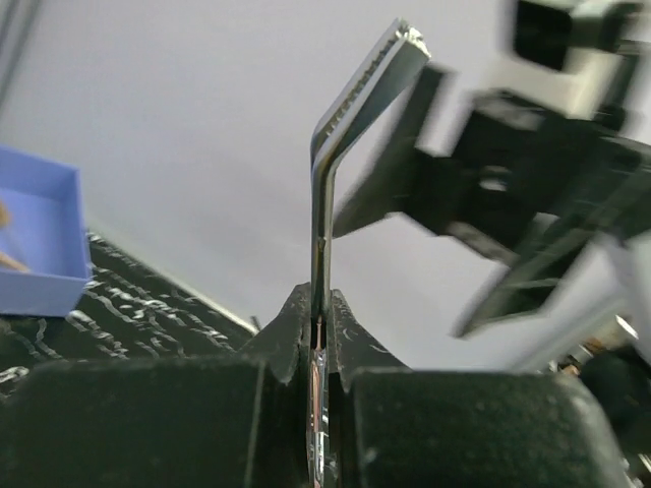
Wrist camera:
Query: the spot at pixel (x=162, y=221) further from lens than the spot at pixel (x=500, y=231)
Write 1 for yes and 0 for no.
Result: 1
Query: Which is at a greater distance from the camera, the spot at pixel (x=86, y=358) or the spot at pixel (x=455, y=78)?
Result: the spot at pixel (x=455, y=78)
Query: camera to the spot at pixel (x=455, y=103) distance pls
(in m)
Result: 0.560 m
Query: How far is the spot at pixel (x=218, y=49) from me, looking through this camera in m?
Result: 0.557 m
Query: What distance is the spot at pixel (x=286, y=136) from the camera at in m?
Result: 0.612 m
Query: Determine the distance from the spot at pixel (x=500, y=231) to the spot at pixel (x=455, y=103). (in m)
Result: 0.368 m
